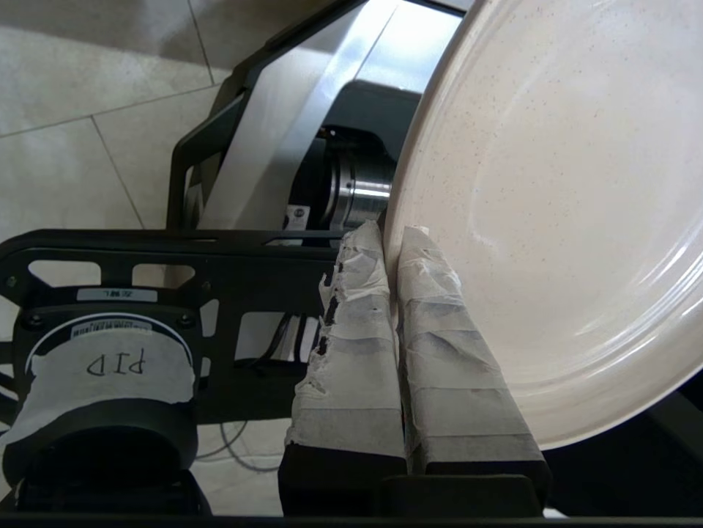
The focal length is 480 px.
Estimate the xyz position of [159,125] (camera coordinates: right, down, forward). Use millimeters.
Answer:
(-296, -214, 730)

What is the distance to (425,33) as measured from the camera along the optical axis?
1.730 ft

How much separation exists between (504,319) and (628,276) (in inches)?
2.31

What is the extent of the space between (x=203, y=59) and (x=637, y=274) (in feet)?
2.243

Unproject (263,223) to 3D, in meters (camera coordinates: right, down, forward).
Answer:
(-0.109, -0.050, 0.587)

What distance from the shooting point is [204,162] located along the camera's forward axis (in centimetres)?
57.3

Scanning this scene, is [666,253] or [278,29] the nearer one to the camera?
[666,253]

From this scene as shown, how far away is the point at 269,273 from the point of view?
11.30 inches

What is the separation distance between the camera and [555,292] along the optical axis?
0.583 ft

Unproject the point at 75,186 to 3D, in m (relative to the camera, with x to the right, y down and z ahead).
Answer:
(-0.432, -0.121, 0.737)

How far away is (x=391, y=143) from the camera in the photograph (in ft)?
1.938

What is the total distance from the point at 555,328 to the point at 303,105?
0.420m

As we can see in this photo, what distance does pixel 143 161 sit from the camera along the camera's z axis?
2.465 feet

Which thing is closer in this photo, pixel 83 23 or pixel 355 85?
pixel 355 85

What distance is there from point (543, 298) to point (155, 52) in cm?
68.7

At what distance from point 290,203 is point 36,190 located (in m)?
0.418

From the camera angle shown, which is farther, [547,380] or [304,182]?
[304,182]

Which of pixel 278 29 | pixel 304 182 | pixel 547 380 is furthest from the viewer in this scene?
pixel 278 29

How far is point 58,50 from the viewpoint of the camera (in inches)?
25.19

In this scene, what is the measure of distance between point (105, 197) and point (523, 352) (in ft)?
2.476

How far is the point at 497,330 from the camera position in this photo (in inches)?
6.78

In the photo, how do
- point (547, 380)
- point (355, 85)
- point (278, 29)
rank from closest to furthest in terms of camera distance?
point (547, 380) < point (355, 85) < point (278, 29)

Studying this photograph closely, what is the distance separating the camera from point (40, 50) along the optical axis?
63.3 cm
